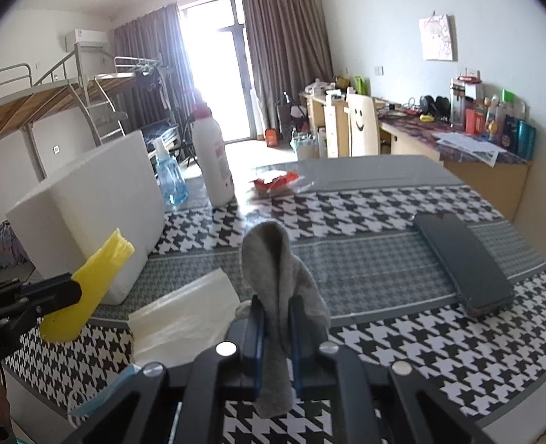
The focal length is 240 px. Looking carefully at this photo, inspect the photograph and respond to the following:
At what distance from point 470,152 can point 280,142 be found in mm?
3090

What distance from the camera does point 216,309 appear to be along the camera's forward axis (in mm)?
204

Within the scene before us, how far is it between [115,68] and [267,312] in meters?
2.840

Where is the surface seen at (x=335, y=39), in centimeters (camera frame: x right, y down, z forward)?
(83.4, -254.1, 252.6)

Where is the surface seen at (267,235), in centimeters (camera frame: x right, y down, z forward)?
(-0.3, 0.6, 11.2)

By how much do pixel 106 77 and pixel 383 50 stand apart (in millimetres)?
2519

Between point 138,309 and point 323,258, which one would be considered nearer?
point 138,309

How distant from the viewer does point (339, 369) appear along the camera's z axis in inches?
2.49

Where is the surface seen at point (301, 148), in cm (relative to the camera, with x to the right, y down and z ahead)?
(30.4, -80.4, 252.9)

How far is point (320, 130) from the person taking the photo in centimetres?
241.7

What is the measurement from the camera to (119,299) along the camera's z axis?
0.228 metres

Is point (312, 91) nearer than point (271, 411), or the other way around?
point (271, 411)

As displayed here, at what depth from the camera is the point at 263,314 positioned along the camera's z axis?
101mm

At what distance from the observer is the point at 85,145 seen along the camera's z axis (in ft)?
7.750

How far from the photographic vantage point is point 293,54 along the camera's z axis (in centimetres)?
297.5

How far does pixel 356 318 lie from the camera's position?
187 mm

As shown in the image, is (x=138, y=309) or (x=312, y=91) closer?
(x=138, y=309)

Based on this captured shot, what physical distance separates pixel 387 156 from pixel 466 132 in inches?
26.26

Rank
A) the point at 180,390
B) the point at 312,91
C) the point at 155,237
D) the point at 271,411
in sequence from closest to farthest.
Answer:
the point at 180,390 < the point at 271,411 < the point at 155,237 < the point at 312,91

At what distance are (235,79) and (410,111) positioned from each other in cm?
310.3

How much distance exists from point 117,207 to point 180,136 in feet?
12.154

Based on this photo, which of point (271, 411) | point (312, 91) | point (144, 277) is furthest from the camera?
point (312, 91)

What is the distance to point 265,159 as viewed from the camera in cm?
290.9
